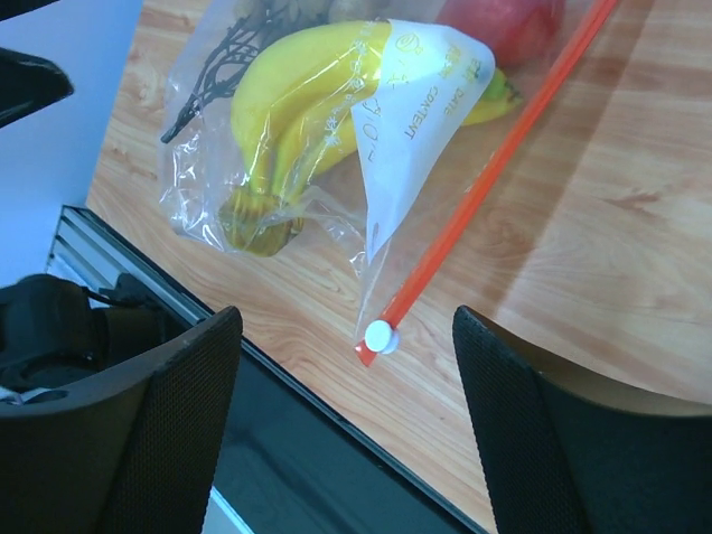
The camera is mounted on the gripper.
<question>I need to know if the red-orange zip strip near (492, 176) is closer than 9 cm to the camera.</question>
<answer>No</answer>
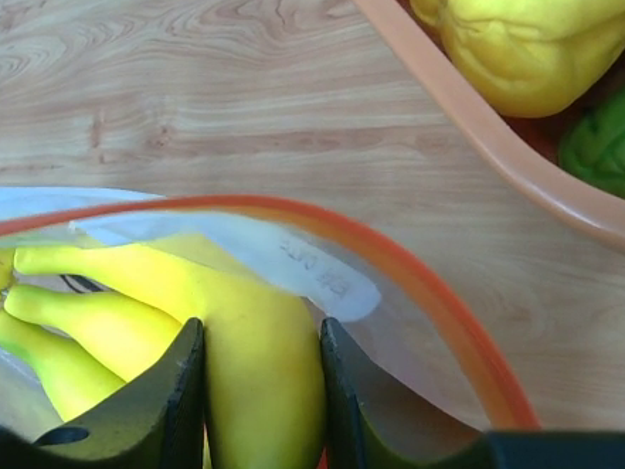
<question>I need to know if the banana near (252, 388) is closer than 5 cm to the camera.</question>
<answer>No</answer>
